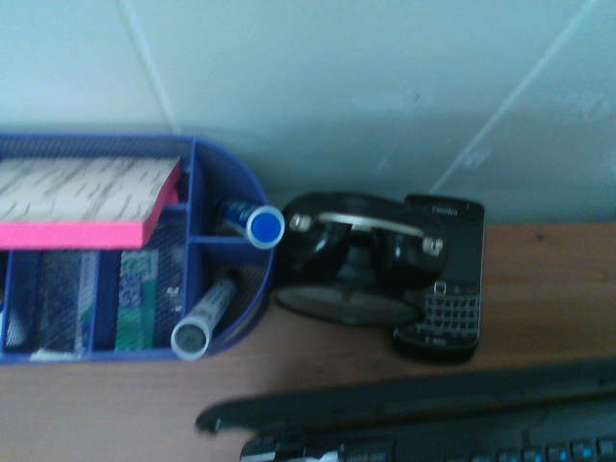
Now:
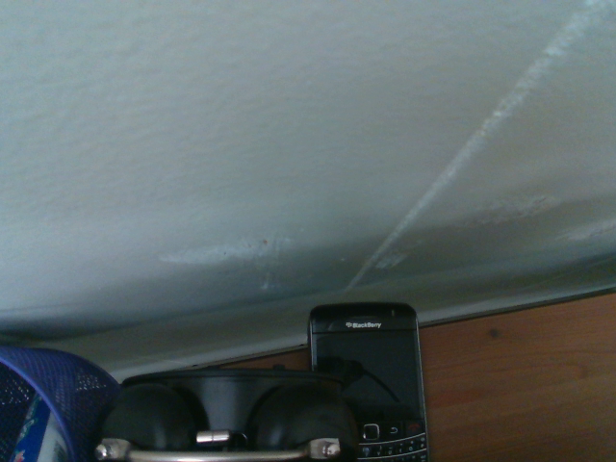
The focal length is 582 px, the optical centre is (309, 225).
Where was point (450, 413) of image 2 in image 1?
[498, 289]
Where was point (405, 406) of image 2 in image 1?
[467, 274]
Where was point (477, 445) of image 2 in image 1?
[515, 315]
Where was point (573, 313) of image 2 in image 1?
[604, 233]
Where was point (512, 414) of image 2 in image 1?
[545, 298]
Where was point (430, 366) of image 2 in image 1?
[488, 253]
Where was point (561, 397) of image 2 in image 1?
[585, 292]
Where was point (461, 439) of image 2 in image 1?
[504, 309]
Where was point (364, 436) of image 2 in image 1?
[434, 289]
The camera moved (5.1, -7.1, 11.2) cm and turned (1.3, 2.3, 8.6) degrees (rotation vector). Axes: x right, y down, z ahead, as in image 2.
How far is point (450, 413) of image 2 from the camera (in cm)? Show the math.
Match in image 1: (498, 289)
Lens distortion: small
Without the rotation = (498, 289) rotated by (-1.3, -2.3, -8.6) degrees = (481, 274)
Disparity in y = 274 - 413 = -139 px
Pixels from centre = 274 - 225 = 49 px
Depth = (focal length * move down - pixels from centre * move ahead) / disparity = (582 * (-7.1) - 49 * 11.2) / (-139) = (-4132.2 - 548.8) / (-139) = -4681 / (-139) = 33.7 cm
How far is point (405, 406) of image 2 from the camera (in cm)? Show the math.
Match in image 1: (467, 274)
Lens distortion: small
Without the rotation = (467, 274) rotated by (-1.3, -2.3, -8.6) degrees = (449, 264)
Disparity in y = 264 - 406 = -142 px
Pixels from centre = 264 - 225 = 39 px
Depth = (focal length * move down - pixels from centre * move ahead) / disparity = (582 * (-7.1) - 39 * 11.2) / (-142) = (-4132.2 - 436.8) / (-142) = -4569 / (-142) = 32.2 cm
